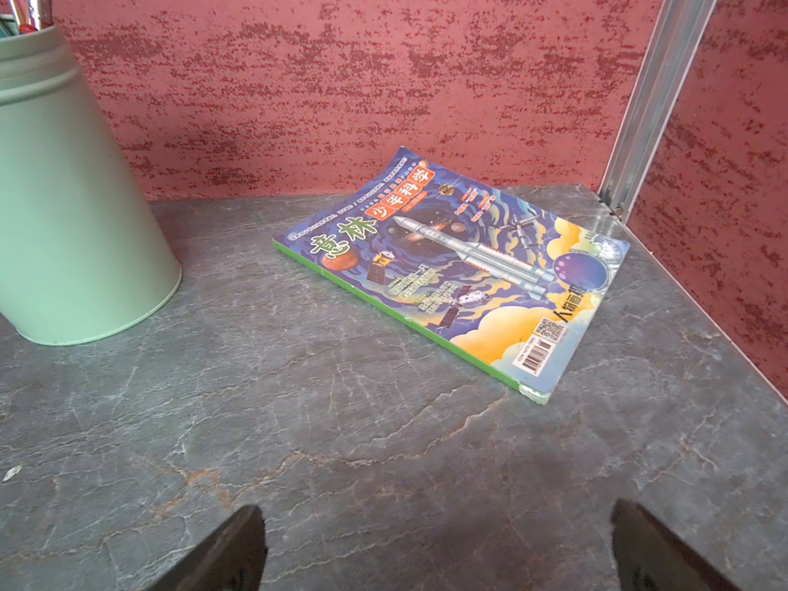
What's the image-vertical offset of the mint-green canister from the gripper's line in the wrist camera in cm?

up 5.9

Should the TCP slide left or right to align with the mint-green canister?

left

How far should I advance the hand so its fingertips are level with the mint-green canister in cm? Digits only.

13.6

